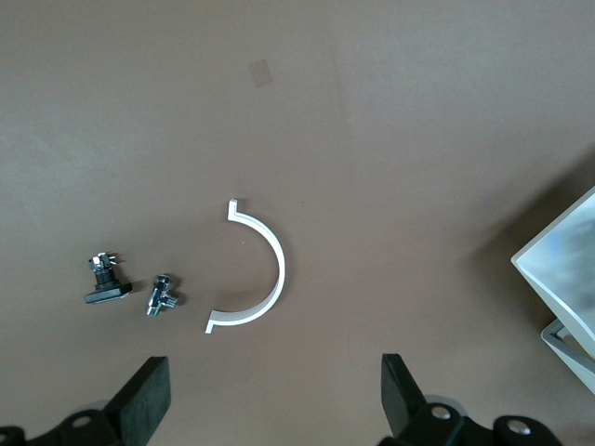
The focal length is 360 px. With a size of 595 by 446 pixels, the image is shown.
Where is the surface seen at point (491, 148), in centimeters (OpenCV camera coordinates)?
(26.2, -10.8, 49.1)

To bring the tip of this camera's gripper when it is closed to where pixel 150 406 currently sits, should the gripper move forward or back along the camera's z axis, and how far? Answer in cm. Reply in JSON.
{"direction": "back", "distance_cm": 3.3}

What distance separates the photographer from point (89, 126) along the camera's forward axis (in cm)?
46.0

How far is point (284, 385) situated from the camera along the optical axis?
557 mm

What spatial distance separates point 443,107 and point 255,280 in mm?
350

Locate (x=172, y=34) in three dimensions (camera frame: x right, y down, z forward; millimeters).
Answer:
(-158, -237, 441)

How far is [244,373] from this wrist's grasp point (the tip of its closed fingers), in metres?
0.424

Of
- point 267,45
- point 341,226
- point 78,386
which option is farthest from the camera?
point 78,386

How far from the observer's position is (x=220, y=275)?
1.682 feet

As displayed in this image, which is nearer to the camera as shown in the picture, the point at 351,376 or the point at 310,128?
the point at 310,128

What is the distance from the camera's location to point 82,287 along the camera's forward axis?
0.507 m

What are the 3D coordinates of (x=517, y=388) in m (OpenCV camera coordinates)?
(0.353, 0.263, 0.580)

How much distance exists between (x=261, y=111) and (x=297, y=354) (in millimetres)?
357

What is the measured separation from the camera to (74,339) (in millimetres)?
524

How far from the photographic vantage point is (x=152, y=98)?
45.6 centimetres

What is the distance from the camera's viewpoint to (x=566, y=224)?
0.439m

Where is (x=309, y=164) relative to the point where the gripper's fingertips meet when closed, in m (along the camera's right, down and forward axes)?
(0.022, -0.146, 0.320)

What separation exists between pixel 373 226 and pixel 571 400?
1.495ft

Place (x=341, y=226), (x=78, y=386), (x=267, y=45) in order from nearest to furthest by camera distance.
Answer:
(x=267, y=45) < (x=341, y=226) < (x=78, y=386)

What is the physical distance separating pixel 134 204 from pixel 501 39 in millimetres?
529

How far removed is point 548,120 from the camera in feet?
1.596

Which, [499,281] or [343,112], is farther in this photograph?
[499,281]

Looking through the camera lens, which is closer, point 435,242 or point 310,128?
point 310,128

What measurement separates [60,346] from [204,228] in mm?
282

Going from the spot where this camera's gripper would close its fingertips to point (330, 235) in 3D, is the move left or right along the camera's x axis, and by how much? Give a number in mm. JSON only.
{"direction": "right", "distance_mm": 53}

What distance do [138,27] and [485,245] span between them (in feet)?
1.798

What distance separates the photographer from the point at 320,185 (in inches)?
19.34
